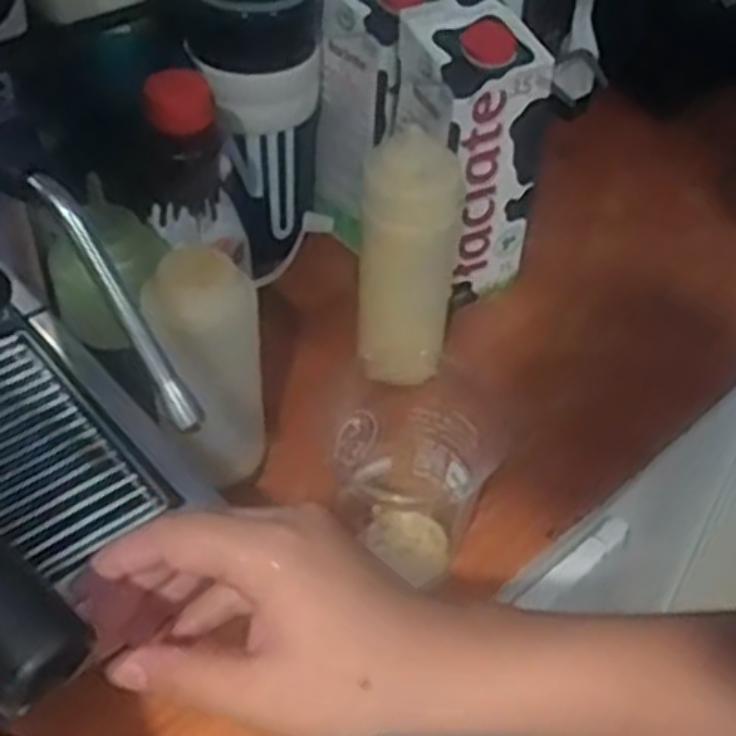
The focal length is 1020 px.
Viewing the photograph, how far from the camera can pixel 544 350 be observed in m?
0.70

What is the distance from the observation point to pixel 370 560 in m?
0.39

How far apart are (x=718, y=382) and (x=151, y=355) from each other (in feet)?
1.43

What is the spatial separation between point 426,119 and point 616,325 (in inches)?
7.90

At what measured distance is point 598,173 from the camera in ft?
2.80

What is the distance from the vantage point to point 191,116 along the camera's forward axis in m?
0.54

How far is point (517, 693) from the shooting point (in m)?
0.38

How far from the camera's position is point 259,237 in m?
0.73

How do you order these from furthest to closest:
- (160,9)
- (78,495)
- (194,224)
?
(160,9) > (194,224) > (78,495)

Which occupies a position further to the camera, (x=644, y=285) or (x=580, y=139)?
(x=580, y=139)

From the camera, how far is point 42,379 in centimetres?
52.5

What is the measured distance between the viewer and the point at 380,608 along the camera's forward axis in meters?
0.38

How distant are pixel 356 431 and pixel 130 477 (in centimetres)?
12.3

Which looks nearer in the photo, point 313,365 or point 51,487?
point 51,487

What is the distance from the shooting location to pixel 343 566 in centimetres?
37.9

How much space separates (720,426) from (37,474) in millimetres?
588

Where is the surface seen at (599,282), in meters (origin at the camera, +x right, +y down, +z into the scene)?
(0.172, -0.063, 0.742)

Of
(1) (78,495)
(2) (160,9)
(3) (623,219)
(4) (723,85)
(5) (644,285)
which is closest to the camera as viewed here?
(1) (78,495)

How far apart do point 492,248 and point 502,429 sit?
0.13 m

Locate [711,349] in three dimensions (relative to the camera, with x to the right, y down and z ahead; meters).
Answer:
(0.246, -0.013, 0.713)

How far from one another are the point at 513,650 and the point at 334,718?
0.07 metres

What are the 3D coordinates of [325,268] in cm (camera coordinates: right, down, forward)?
(-3.0, -7.2, 73.9)

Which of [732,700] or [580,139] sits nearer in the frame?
[732,700]
